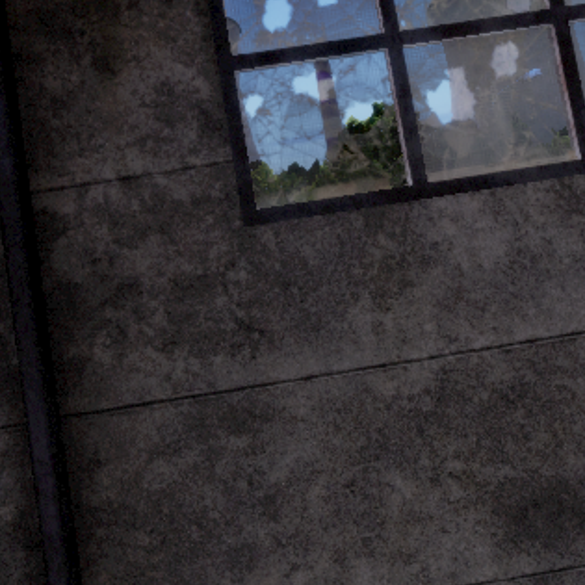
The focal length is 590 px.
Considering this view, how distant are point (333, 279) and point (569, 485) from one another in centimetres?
187

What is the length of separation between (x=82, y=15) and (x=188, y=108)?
90 centimetres

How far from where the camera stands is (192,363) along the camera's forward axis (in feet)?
12.0

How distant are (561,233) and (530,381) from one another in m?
0.93

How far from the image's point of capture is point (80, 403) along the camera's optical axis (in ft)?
11.7

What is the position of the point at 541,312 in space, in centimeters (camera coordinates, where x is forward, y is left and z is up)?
(393, -150, -9)

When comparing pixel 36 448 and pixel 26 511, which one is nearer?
pixel 36 448

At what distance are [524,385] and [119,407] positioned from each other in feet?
8.06

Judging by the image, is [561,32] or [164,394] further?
[561,32]

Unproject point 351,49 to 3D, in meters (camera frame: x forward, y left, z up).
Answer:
(3.71, -0.38, 1.57)

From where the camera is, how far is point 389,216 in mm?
3755

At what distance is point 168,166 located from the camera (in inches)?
139

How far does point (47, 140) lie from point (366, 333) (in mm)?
2297

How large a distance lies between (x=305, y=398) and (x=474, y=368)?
3.44 feet

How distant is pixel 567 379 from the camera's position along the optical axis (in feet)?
13.0

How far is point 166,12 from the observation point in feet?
11.4

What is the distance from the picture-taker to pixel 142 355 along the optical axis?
3604mm

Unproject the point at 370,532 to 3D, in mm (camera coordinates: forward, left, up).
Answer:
(3869, -429, -1385)

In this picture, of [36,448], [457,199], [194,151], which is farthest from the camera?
[457,199]

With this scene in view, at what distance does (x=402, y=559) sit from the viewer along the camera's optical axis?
391 cm

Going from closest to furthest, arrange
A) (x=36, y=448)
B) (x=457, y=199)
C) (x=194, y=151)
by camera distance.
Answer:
1. (x=36, y=448)
2. (x=194, y=151)
3. (x=457, y=199)

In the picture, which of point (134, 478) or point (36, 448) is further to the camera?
point (134, 478)

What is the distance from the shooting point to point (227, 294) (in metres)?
3.65
